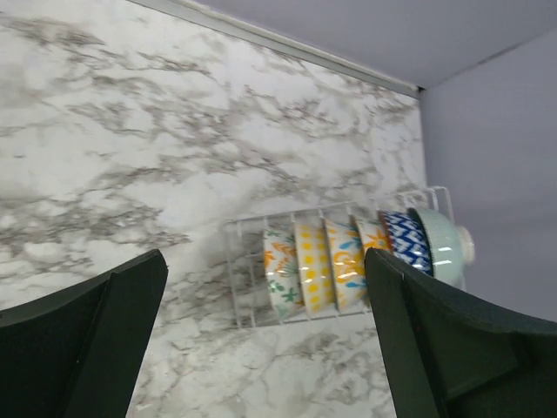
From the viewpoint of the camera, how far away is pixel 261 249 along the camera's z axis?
525 mm

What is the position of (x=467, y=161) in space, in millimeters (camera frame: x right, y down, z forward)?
(409, -114, 744)

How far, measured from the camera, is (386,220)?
391 mm

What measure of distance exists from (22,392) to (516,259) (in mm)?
794

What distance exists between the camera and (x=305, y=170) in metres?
0.590

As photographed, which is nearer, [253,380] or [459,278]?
[459,278]

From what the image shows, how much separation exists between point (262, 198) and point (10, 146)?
1.047ft

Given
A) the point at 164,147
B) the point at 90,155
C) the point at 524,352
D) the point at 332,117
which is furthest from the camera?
the point at 332,117

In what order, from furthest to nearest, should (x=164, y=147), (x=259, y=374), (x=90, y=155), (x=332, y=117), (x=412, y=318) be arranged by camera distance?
(x=332, y=117) > (x=259, y=374) > (x=164, y=147) > (x=90, y=155) > (x=412, y=318)

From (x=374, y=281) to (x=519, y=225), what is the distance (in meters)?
0.679

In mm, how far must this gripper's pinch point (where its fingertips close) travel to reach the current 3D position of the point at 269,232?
265

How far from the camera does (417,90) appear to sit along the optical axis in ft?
2.676

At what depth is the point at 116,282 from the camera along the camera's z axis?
0.341 ft

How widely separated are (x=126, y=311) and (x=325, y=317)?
1.621 feet

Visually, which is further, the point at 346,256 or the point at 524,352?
the point at 346,256

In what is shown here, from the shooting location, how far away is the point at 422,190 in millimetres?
751

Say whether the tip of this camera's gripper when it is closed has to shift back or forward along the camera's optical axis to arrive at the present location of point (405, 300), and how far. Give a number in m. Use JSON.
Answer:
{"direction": "back", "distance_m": 0.045}

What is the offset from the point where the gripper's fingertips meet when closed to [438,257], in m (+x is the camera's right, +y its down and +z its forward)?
(0.179, 0.029, 0.223)

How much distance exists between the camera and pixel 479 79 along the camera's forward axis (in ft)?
2.369

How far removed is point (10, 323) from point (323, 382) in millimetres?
565

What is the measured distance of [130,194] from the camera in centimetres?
43.1

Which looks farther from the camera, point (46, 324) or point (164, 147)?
point (164, 147)

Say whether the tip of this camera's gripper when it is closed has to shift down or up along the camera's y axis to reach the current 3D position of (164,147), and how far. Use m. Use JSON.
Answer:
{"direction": "up", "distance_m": 0.108}

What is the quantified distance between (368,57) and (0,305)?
709 mm

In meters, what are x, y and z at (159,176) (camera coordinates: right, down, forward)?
(-0.162, -0.050, 0.453)

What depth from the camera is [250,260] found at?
511mm

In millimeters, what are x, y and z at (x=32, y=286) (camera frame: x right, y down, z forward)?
(-270, 79, 365)
